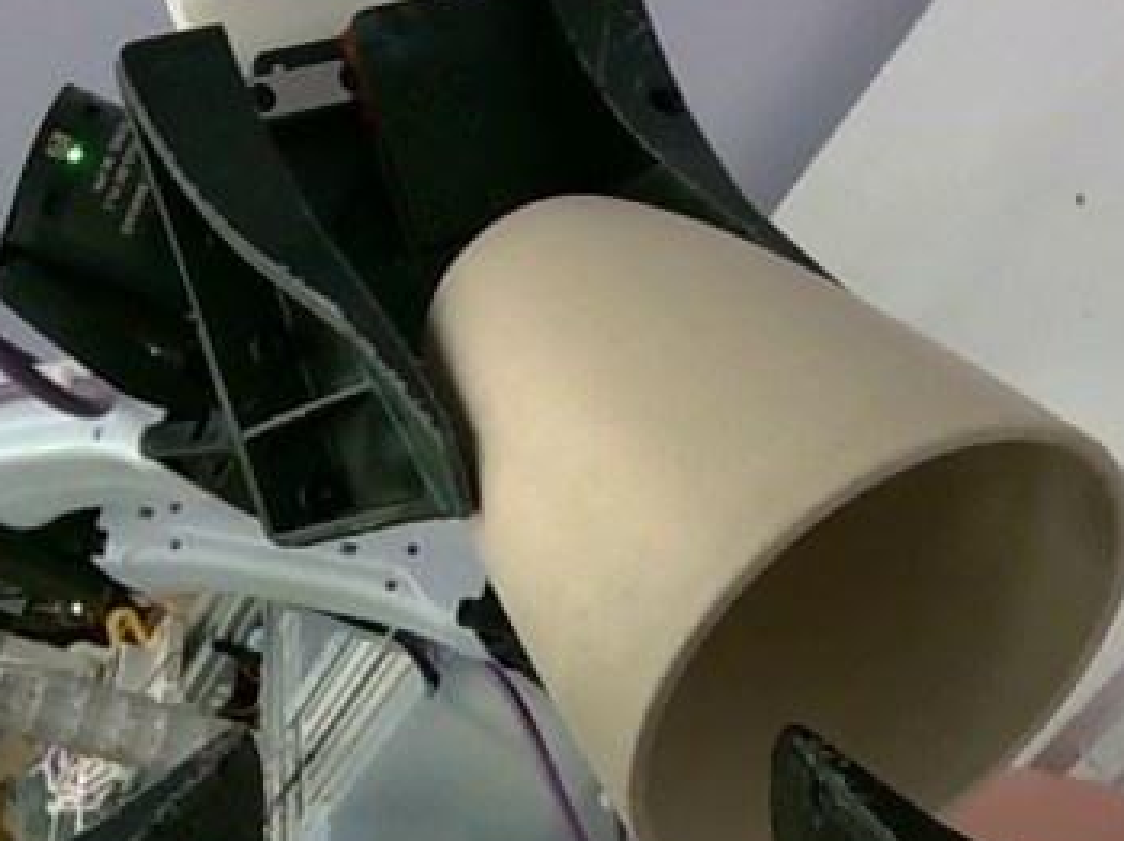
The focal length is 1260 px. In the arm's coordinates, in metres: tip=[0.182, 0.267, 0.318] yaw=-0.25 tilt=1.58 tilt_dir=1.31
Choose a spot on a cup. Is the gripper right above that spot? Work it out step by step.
Cup: at (762, 540)
Where the gripper would land: (618, 792)
Gap right in the picture ≈ 0.037 m
Gap up in the picture ≈ 0.009 m
Picture right, in the arm's axes = (cos(yaw), sin(yaw)) = (cos(-0.25), sin(-0.25)) = (0.969, -0.247)
Picture up, in the arm's axes = (-sin(yaw), cos(yaw)) = (0.247, 0.969)
Move = gap right × picture right + gap up × picture up = 0.037 × (0.969, -0.247) + 0.009 × (0.247, 0.969) = (0.038, 0.000) m
Target = tip + move = (0.182, 0.267) + (0.038, 0.000) = (0.220, 0.267) m
Length of the move = √(0.038² + 0.000²) = 0.038 m
Lined up (within 0.02 m)? 0.038 ≥ 0.02, so no
